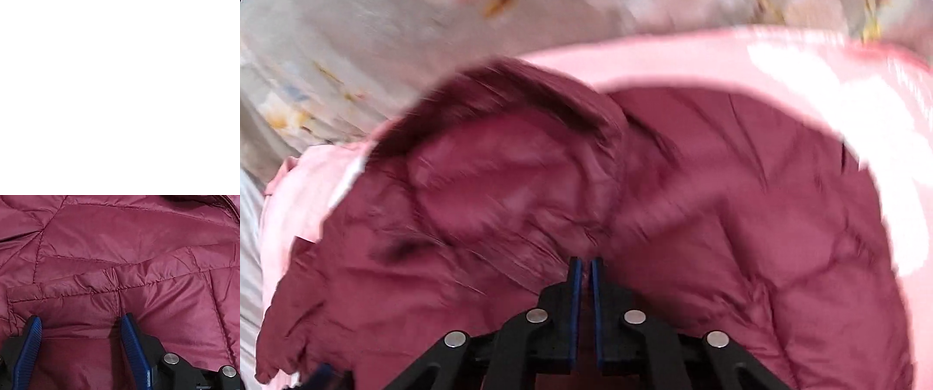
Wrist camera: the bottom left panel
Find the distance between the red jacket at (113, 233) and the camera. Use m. Its depth is about 0.151 meters.
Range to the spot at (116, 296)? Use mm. 126 millimeters or so.
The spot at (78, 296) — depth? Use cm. Approximately 12.3 centimeters.
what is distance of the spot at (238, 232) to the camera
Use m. Depth: 0.169 meters.
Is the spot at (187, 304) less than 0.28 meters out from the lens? Yes.
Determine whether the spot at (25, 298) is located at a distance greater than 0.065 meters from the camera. Yes.
